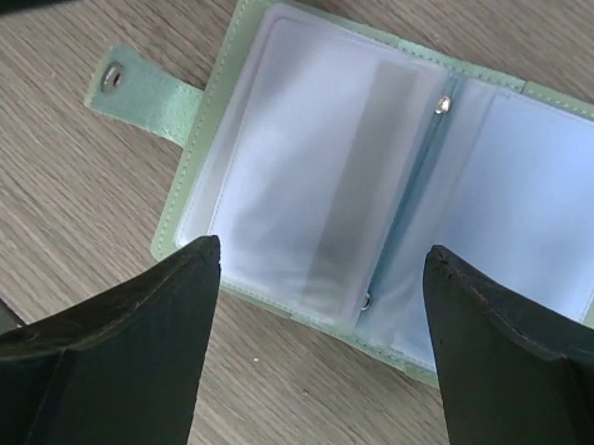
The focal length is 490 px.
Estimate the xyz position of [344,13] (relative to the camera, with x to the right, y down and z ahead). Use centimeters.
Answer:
(1.6, -7.3, 16.6)

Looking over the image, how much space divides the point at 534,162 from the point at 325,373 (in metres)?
0.10

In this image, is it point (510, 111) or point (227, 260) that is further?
point (227, 260)

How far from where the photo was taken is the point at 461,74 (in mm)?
156

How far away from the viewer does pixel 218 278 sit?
15.2 centimetres

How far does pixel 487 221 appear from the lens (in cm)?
15.6

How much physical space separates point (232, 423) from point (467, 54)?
156 mm

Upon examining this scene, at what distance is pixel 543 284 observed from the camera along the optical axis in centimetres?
15.5

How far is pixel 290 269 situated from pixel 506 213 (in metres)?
0.07

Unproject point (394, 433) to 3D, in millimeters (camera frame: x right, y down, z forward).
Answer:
(35, 74, 176)

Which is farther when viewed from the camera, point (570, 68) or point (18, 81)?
point (18, 81)

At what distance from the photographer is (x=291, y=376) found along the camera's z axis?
18.2 cm

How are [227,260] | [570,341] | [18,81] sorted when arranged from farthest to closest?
[18,81] > [227,260] > [570,341]

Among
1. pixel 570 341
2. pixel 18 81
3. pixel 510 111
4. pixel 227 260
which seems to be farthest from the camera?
pixel 18 81

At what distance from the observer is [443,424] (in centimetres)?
17.2

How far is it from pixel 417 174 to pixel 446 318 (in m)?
0.06

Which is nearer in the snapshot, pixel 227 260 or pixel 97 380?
pixel 97 380

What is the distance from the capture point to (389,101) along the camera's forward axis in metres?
0.15

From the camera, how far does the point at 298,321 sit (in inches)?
7.04

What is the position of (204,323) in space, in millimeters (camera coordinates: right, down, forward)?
(-25, 27, 137)

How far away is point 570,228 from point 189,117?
0.14m

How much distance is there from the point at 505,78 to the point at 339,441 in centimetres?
13.9

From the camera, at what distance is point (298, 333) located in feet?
0.59
